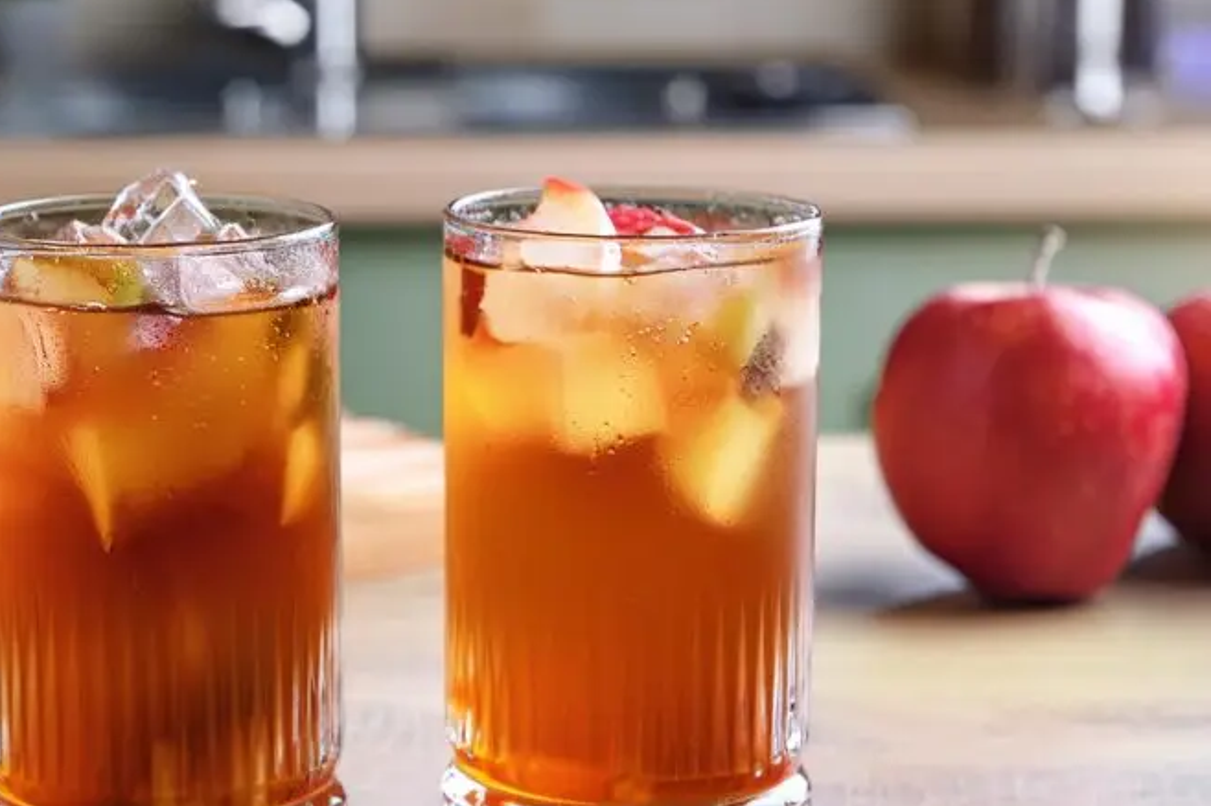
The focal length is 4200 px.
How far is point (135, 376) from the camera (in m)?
0.807
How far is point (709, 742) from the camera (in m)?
0.831
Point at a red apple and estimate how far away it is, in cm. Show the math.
Location: (1031, 429)
Opposite edges: (996, 598), (1057, 229)
Apparent span = √((1057 - 996)² + (598 - 229)²) = 374 px
Actual span ≈ 9.0 cm
Depth = focal length · actual span / apparent span = 4200 · 9.0 / 374 = 101.1 cm
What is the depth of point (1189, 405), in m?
1.054
